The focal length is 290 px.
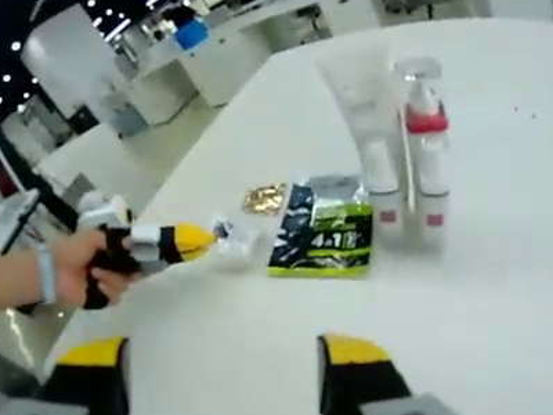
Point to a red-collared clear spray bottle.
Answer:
(422, 139)

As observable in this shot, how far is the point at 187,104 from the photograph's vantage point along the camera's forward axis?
11.705 feet

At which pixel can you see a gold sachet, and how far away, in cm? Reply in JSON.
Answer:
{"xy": [263, 199], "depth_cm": 41.9}

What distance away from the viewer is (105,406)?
0.179ft

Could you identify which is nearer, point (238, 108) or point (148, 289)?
point (148, 289)

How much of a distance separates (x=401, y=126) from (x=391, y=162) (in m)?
0.031

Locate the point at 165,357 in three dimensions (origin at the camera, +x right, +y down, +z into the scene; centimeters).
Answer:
(-12.4, 17.7, 28.8)

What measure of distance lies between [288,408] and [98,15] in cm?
563.6

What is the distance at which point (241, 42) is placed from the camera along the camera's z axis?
225.5 centimetres

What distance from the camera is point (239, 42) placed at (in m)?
2.257

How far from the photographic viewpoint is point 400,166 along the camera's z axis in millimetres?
222

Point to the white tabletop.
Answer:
(527, 228)

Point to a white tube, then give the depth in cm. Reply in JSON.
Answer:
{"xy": [358, 118], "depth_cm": 22.3}

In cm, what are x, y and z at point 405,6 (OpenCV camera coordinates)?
(145.6, -204.9, 226.1)

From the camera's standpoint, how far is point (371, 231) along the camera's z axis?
300mm

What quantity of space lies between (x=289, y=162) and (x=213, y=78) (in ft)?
8.356

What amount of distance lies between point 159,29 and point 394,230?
5.530 m

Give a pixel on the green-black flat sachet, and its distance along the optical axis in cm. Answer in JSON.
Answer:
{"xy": [322, 245], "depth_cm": 31.7}

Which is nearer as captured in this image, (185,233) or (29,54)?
(185,233)

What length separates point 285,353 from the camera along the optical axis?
0.815ft

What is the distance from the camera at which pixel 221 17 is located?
11.678 feet
